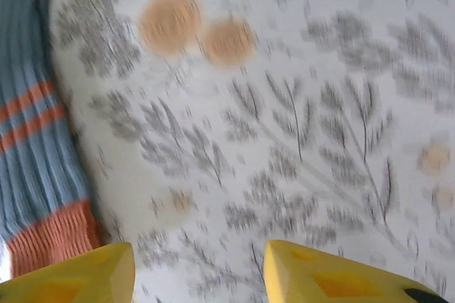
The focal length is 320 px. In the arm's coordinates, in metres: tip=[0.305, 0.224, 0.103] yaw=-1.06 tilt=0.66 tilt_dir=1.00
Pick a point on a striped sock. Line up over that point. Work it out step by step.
Striped sock: at (9, 108)
Going straight down, the gripper lands at: (252, 218)
Gap right in the image ≈ -0.169 m
Gap up in the image ≈ 0.075 m
Image right, in the arm's axes = (cos(yaw), sin(yaw)) = (cos(-1.06), sin(-1.06)) = (0.489, -0.872)
Image up, in the arm's axes = (-sin(yaw), cos(yaw)) = (0.872, 0.489)
Move = gap right × image right + gap up × image up = -0.169 × (0.489, -0.872) + 0.075 × (0.872, 0.489) = (-0.017, 0.184) m
Target = tip + move = (0.305, 0.224) + (-0.017, 0.184) = (0.288, 0.408) m
Length of the move = √((-0.017)² + 0.184²) = 0.185 m
Lined up to begin with (within 0.02 m)? 0.185 ≥ 0.02, so no
